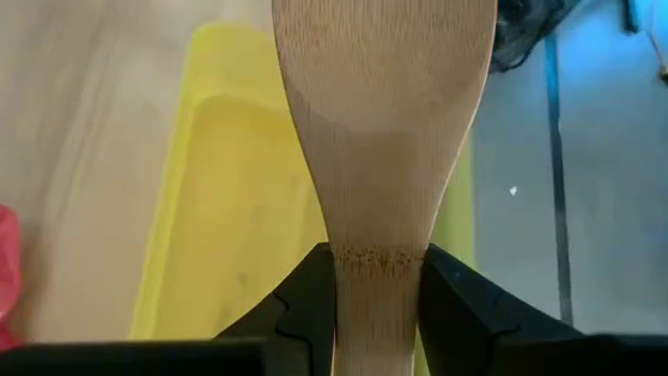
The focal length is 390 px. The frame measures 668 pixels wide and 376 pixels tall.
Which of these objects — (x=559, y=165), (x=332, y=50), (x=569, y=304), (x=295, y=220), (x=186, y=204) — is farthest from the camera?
(x=559, y=165)

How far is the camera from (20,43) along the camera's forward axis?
22.8 centimetres

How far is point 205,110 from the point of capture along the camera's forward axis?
0.260 meters

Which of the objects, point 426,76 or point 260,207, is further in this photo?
point 260,207

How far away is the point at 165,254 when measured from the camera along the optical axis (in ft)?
0.755

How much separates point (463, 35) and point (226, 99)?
21.0 centimetres

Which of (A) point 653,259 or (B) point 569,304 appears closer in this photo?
(B) point 569,304

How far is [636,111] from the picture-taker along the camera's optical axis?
207.3 cm

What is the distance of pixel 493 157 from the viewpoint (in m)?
1.561

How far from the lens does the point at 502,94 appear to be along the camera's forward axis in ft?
5.500

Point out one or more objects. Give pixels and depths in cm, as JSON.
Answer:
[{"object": "wooden spatula", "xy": [383, 119], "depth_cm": 8.5}]

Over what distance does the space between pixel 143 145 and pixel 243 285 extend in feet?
0.351

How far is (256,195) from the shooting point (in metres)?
0.260

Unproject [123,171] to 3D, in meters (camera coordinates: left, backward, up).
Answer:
(0.126, -0.233, 0.010)

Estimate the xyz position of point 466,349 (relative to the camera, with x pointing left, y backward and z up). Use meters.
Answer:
(-0.023, -0.067, -0.028)

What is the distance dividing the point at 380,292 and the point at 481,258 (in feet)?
4.735

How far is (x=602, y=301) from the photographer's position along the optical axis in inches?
63.69

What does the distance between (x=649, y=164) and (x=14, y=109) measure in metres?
2.560
